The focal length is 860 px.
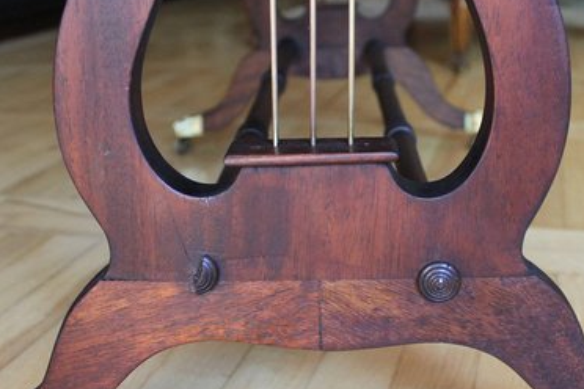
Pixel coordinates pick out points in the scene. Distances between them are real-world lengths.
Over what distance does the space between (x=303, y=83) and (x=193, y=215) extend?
1.26 m

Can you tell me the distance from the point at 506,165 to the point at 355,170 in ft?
0.26

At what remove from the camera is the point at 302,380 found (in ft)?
2.07

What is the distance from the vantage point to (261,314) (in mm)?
482

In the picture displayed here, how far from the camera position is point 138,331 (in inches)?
19.1

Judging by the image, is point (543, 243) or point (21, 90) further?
point (21, 90)

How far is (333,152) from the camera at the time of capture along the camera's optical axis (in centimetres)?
46

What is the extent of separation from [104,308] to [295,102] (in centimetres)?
109

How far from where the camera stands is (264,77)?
3.38ft

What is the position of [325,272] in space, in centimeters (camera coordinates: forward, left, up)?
(48, -2, -4)

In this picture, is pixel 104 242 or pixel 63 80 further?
pixel 104 242

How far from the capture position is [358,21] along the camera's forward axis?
4.02 feet

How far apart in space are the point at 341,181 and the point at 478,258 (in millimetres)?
87

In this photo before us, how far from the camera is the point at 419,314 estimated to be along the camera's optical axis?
1.57 ft

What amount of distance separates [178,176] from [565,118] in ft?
0.70

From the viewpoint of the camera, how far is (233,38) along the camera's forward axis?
2.35 meters

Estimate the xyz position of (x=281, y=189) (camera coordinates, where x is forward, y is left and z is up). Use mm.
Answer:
(467, 5, 3)

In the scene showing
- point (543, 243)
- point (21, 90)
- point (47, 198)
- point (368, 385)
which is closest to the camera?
point (368, 385)

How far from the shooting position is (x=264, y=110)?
83 centimetres

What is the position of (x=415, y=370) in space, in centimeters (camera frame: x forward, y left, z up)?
(64, -9, -13)

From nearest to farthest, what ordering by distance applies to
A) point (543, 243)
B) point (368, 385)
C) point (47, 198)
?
1. point (368, 385)
2. point (543, 243)
3. point (47, 198)

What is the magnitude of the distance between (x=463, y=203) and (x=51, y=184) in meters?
0.78

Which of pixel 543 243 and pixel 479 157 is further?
pixel 543 243
